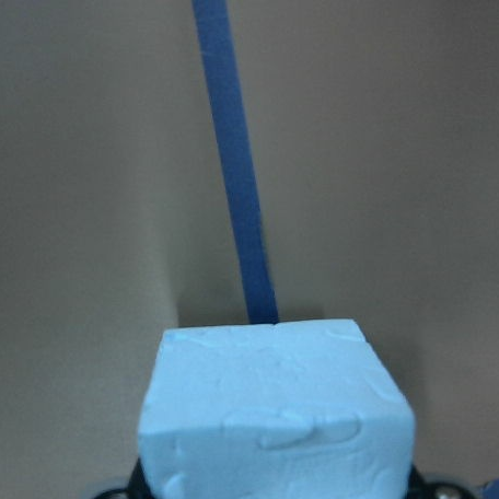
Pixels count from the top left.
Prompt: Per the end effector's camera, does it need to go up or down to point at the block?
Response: Up, in its own frame.

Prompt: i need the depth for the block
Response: I'd say 118 mm.

